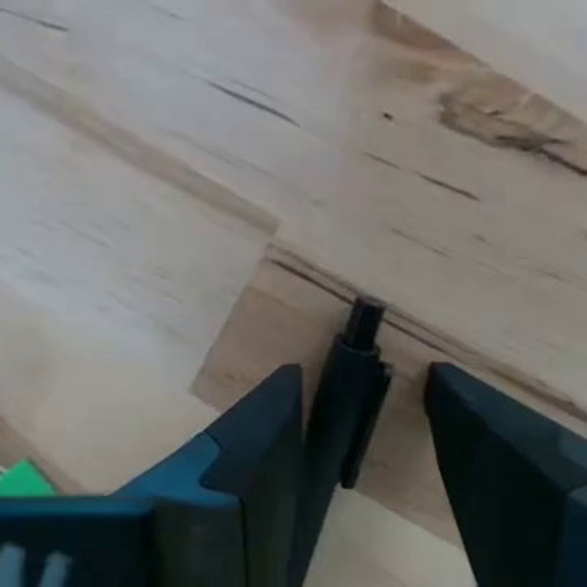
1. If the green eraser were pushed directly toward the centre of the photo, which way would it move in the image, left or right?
right
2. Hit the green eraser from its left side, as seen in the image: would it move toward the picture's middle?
yes
